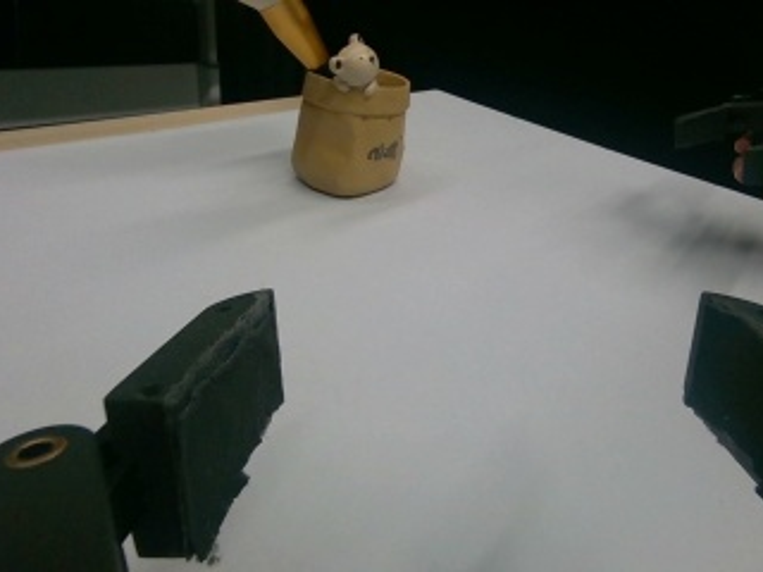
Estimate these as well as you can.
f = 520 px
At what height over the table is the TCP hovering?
about 0.097 m
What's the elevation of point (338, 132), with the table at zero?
about 0.046 m
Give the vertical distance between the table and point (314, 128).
about 0.044 m
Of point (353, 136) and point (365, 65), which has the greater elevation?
point (365, 65)
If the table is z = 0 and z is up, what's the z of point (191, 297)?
about 0.000 m
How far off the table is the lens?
about 0.163 m
